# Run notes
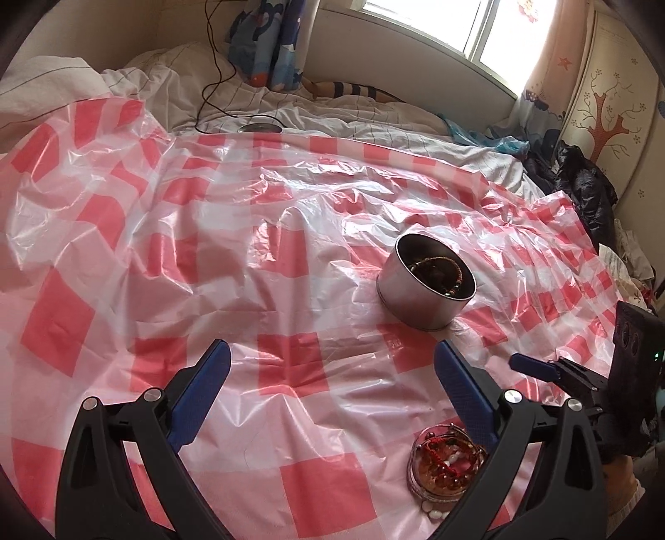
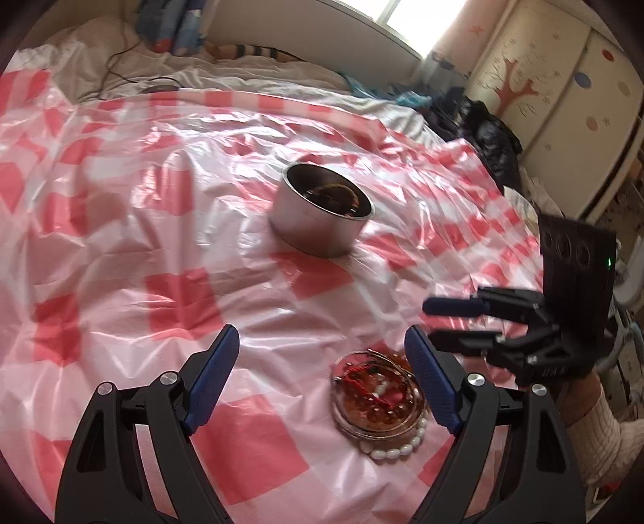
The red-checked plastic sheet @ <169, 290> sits 0.156 metres from the camera.
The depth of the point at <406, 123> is 0.830 metres.
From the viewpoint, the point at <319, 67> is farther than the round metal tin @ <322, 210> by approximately 0.614 metres.
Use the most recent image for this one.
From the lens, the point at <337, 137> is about 0.486 metres away.
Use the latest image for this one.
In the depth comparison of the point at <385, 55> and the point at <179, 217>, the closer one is the point at <179, 217>.
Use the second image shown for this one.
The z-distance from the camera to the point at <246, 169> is 0.281 metres.
